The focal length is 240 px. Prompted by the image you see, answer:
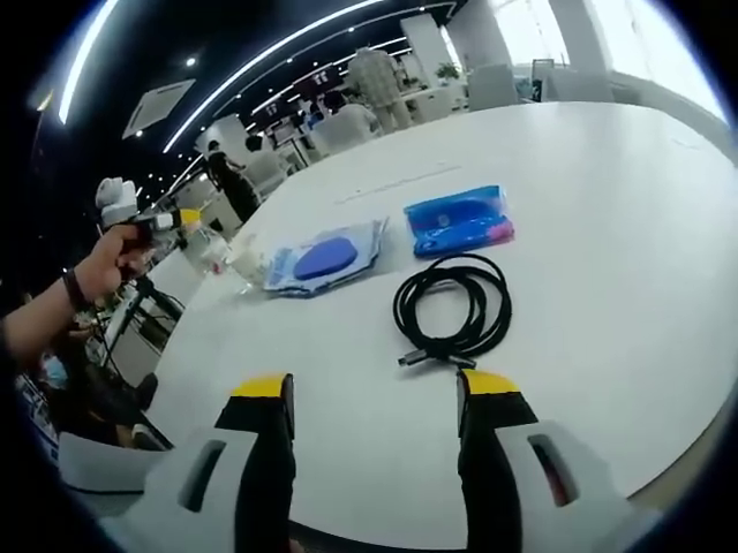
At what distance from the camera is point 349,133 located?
2066 mm

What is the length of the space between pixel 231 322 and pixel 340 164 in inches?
27.23

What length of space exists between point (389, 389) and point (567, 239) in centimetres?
25.6

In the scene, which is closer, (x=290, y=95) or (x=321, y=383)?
(x=321, y=383)

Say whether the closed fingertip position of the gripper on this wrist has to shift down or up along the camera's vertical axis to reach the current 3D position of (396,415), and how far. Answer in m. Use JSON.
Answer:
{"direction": "down", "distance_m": 0.061}

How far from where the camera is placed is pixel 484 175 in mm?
385

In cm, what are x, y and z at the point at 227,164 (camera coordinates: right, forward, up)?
(-200.6, 268.1, 148.8)

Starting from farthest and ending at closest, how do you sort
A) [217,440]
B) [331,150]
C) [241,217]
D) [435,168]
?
[241,217] → [331,150] → [435,168] → [217,440]

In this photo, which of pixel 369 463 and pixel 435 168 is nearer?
pixel 369 463

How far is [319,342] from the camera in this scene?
263mm

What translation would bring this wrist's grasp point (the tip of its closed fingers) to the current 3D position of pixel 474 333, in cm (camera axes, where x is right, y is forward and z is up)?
(7.3, 6.0, 0.4)

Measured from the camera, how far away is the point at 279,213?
0.70m

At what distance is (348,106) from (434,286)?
2323mm

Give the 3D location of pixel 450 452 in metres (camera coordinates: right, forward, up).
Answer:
(0.055, 0.133, -0.129)

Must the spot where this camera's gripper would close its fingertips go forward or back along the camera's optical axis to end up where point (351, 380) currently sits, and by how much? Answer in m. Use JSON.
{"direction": "forward", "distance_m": 0.085}

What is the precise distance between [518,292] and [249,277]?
38.9 centimetres

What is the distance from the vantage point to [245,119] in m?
4.01

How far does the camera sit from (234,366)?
28.7 cm

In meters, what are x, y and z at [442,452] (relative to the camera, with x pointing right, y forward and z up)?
(0.050, 0.135, -0.130)

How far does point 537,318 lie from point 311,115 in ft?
11.62

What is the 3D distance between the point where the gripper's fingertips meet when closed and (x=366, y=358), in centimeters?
10.3

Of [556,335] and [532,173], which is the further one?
[532,173]

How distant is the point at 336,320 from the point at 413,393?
0.13m

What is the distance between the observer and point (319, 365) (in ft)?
0.78

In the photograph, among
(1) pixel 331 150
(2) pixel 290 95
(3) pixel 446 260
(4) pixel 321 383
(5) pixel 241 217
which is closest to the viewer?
(4) pixel 321 383

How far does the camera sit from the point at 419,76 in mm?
3597

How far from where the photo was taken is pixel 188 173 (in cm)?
420.7
